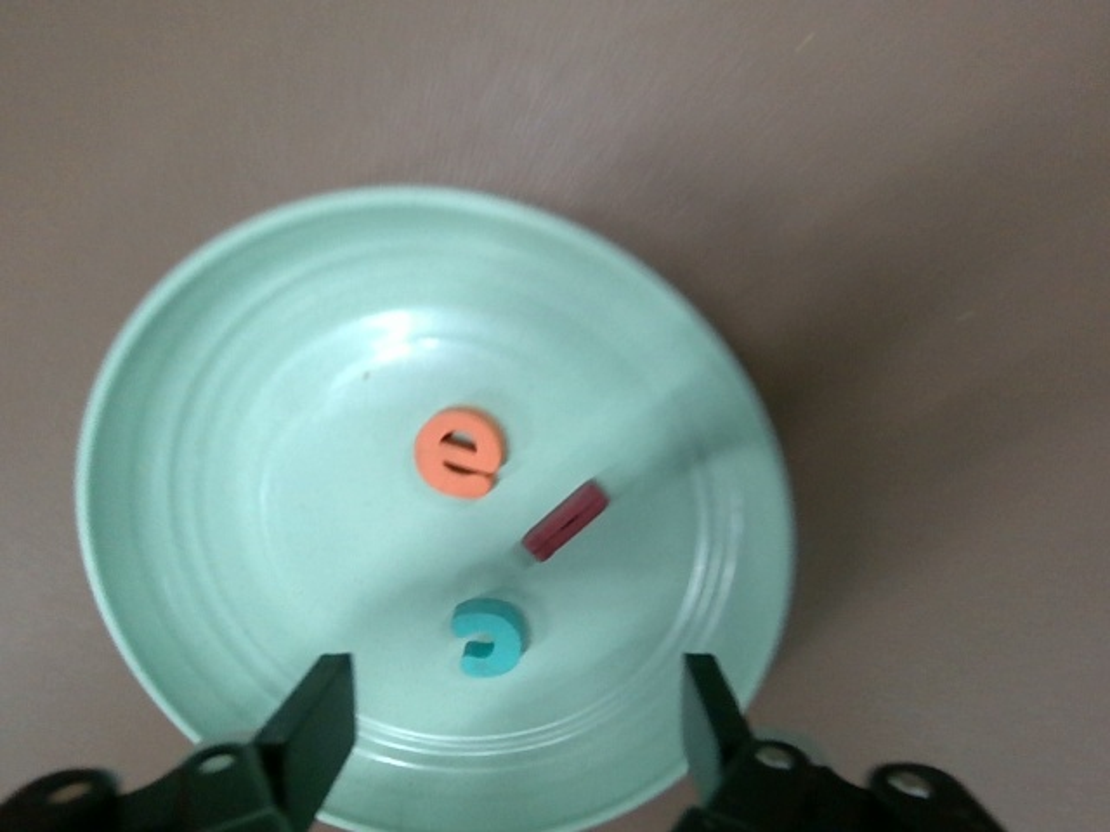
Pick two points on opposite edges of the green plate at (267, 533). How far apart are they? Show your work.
Real size ≈ 19.3 cm
Edge pixels: (78, 509), (788, 509)
Apparent size = 788 - 78 = 710 px
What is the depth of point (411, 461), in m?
0.197
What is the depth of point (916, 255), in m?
0.177
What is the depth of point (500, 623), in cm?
20.4
